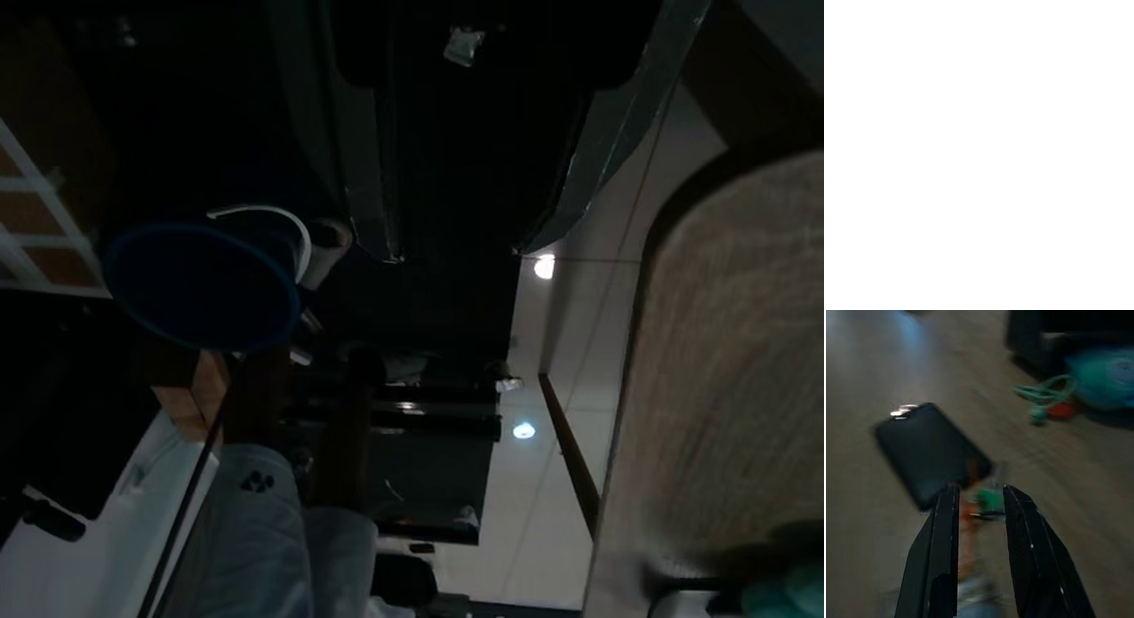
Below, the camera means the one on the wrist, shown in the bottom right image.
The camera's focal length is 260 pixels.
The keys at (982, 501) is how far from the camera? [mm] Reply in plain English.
Relative to the camera, the keys at (982, 501) sits at a depth of 180 mm.

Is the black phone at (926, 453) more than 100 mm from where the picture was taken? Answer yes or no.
yes

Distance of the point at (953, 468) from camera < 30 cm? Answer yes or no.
yes

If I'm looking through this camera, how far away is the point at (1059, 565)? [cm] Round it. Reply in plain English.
The point at (1059, 565) appears at a camera distance of 7 cm.

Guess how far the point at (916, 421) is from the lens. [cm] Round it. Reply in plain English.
Measured from the camera, the point at (916, 421) is 24 cm away.

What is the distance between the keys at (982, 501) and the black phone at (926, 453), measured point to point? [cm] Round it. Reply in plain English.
The real-world distance between the keys at (982, 501) and the black phone at (926, 453) is approximately 6 cm.

